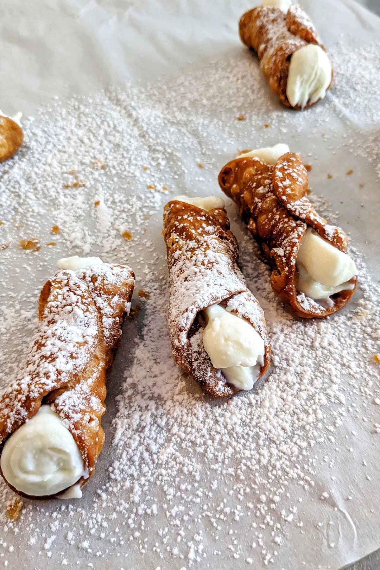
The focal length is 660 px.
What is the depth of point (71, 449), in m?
0.273
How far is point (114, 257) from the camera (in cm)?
37.6
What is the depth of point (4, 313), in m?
0.350
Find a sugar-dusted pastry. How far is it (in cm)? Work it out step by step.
Pixel: (211, 299)
Endpoints: (186, 196), (233, 393)
Size in pixels = √((233 - 186)² + (393 - 196)²) = 203 px
True size ≈ 9.5 cm
Distance from the camera = focal length · true size / size in pixels = 660 · 9.5 / 203 = 30.9 cm
